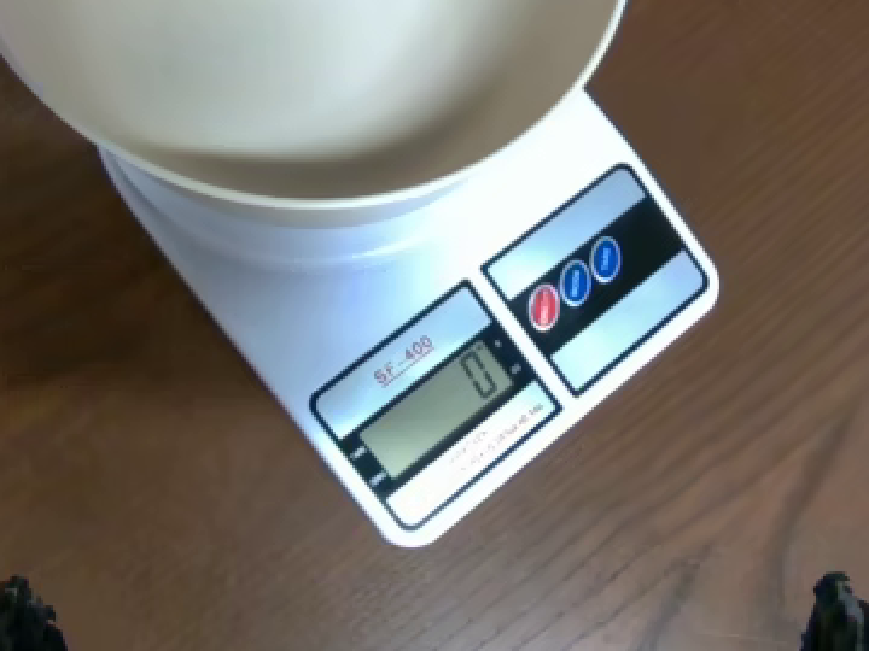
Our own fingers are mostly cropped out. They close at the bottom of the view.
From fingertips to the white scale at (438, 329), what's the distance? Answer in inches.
~6.8 inches
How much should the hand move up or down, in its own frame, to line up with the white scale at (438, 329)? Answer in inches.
down by 1.3 inches
